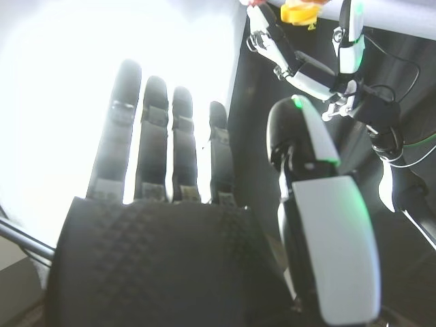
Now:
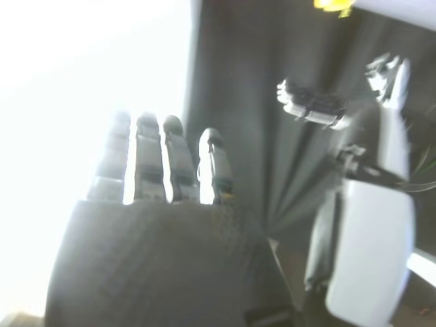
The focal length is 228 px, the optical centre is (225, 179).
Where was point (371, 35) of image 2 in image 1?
[394, 63]
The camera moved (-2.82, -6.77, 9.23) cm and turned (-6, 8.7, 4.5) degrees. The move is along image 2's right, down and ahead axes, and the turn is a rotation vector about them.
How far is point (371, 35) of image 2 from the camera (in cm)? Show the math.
In image 1: (394, 63)
Lens distortion: too large to triangulate
Depth ≈ 66.6 cm
